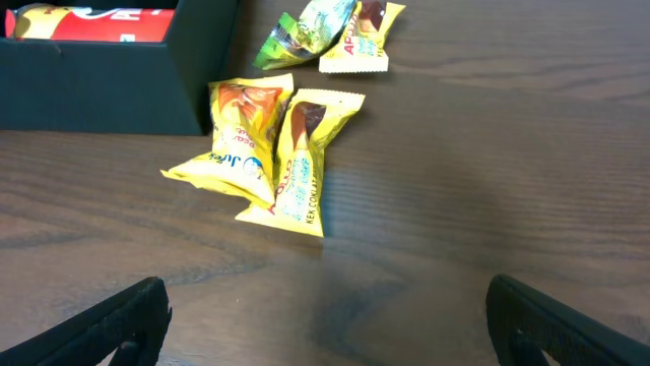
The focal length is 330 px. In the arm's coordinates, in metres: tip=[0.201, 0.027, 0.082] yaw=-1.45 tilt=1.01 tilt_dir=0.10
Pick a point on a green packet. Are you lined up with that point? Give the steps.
Green packet: at (301, 39)
Where the gripper would land if lowered straight down: (317, 345)
Offset right in the picture: about -0.016 m
Offset up in the picture: about 0.212 m
Picture right, in the arm's axes = (cos(yaw), sin(yaw)) = (cos(-1.45), sin(-1.45)) = (0.121, -0.993)
Picture up, in the arm's axes = (-sin(yaw), cos(yaw)) = (0.993, 0.121)
Move = offset right * picture right + offset up * picture up = -0.016 * (0.121, -0.993) + 0.212 * (0.993, 0.121) = (0.209, 0.042) m
New position = tip + move = (0.201, 0.027) + (0.209, 0.042) = (0.410, 0.069) m
Distance to move = sqrt(0.209^2 + 0.042^2) = 0.213 m
Lined up (within 0.02 m)? 0.213 >= 0.02, so no
